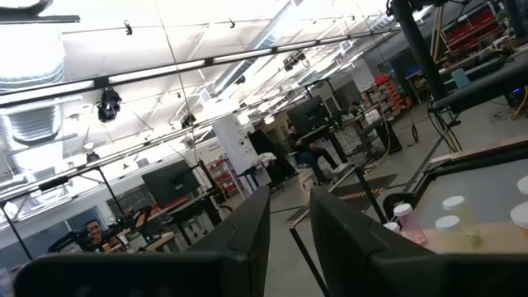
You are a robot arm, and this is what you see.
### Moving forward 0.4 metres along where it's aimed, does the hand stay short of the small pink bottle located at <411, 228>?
No.

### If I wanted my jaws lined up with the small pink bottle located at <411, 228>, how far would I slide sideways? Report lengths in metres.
It comes to 0.205 metres right.

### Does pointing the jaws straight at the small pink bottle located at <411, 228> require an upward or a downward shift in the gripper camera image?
Down in the wrist-cam view.

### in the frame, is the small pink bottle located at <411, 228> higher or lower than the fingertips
The small pink bottle located at <411, 228> is lower in the frame.

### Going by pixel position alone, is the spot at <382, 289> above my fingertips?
No.

